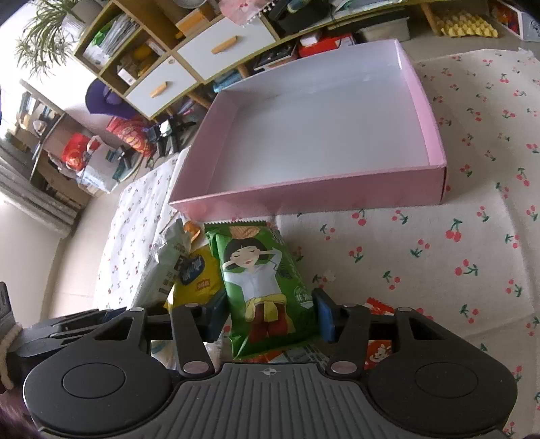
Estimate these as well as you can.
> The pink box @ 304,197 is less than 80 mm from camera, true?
no
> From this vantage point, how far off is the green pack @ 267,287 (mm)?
It's roughly 125 mm from the lens.
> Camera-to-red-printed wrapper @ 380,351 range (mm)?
125 mm from the camera.
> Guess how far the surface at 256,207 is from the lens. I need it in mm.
Close to 220 mm.
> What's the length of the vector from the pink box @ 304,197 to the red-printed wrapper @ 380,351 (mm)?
Roughly 120 mm in a straight line.
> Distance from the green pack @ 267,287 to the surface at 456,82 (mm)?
roughly 283 mm
